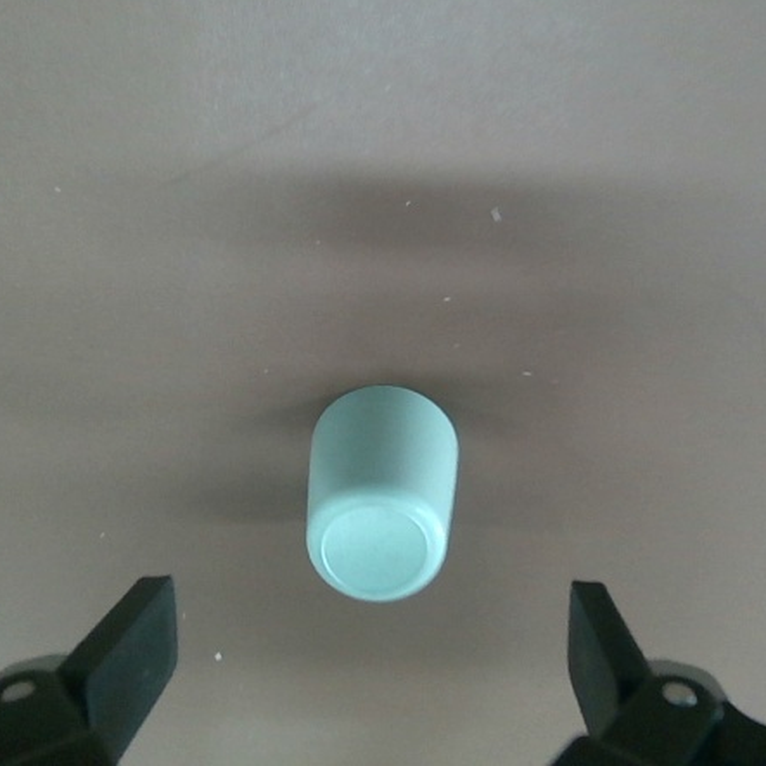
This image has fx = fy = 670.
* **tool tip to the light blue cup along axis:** 4.7 inches
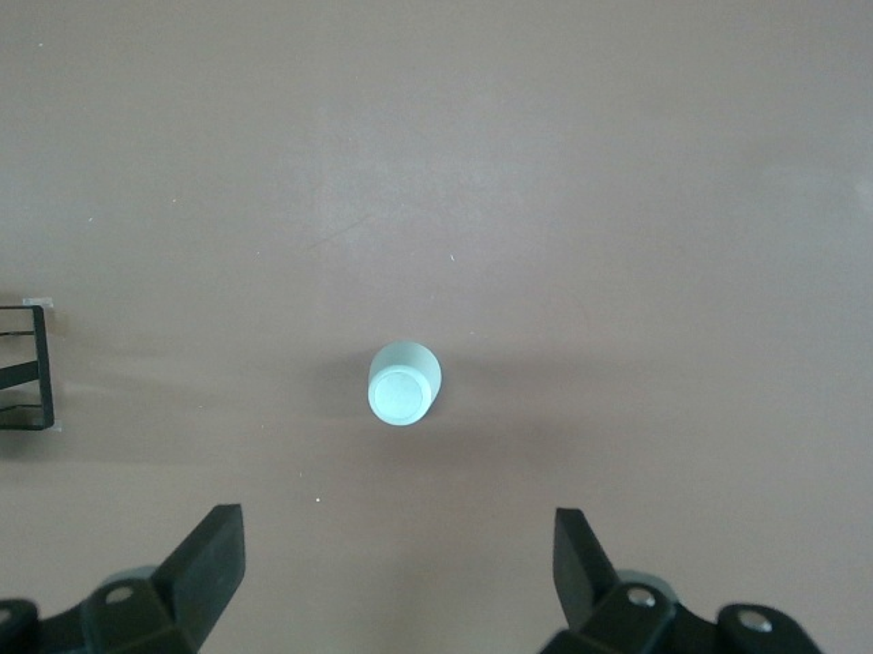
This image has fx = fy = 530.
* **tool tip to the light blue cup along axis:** 12.2 inches
